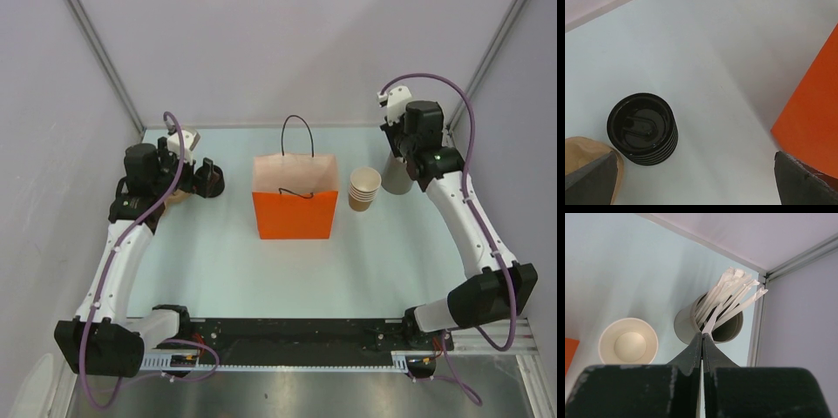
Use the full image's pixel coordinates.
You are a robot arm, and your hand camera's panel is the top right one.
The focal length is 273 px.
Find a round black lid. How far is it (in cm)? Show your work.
Location: (642, 128)
Endpoints: (610, 140), (674, 119)
Span in pixels = sqrt((674 - 610)**2 + (140 - 119)**2) = 67 px
Actual span ~ 8.7 cm
Depth = focal length * actual span / span in pixels = 273 * 8.7 / 67 = 35.4 cm
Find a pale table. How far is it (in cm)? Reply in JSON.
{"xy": [715, 41], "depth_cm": 47.8}
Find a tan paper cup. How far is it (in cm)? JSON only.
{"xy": [570, 157], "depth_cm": 38.3}
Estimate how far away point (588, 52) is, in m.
0.490
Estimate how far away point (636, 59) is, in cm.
47.8
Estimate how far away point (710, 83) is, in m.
0.452
